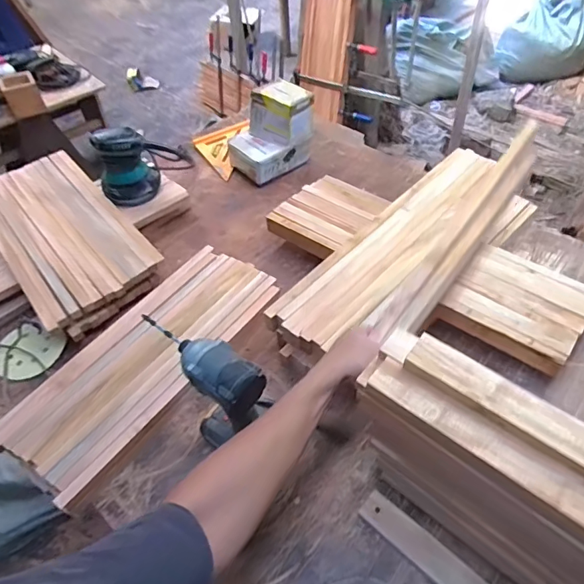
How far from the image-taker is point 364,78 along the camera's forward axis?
2.441 metres

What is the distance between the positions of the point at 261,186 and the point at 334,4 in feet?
5.320

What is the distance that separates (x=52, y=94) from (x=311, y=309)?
2344 millimetres

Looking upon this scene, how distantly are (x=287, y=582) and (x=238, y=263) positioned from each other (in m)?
0.539

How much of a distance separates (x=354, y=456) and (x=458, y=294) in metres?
0.326

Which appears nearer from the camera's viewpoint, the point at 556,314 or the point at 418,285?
the point at 418,285

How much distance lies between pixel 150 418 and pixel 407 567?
0.418 m

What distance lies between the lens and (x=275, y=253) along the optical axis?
3.347ft

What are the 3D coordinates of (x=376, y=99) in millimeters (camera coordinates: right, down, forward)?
(465, -1054, 2534)

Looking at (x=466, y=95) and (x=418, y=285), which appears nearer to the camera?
(x=418, y=285)

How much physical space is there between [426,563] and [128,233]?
31.13 inches

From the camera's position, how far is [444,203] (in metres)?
0.896

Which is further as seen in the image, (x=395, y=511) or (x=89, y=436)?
(x=89, y=436)

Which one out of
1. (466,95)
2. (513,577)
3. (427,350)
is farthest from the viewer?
(466,95)

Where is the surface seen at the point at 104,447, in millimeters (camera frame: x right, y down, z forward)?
(-271, 226, 702)

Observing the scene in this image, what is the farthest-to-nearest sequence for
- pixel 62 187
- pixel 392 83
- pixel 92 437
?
1. pixel 392 83
2. pixel 62 187
3. pixel 92 437

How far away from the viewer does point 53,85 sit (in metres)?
2.463

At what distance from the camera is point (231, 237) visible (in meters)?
1.055

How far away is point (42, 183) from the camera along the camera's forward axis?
1.130m

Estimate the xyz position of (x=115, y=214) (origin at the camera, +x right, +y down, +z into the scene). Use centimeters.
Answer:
(-37.9, -16.9, 103.4)

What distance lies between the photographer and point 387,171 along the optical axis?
119.9 cm

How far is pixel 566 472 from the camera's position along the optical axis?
42.3 centimetres

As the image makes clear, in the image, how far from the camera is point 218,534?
1.374ft
